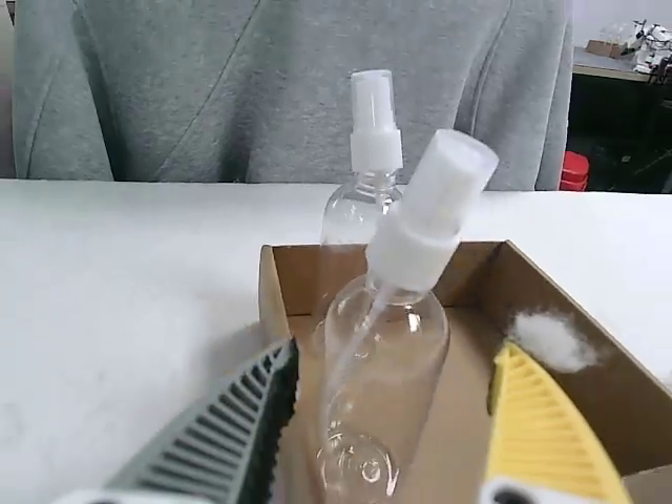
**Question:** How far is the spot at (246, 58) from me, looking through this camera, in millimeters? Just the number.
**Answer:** 367

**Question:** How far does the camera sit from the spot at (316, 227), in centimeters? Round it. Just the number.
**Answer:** 38

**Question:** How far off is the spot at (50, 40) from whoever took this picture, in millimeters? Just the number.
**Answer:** 343

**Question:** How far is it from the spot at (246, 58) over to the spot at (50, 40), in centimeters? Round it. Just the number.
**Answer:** 14

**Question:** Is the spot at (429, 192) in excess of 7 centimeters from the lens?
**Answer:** Yes

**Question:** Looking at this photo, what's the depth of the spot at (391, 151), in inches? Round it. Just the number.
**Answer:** 8

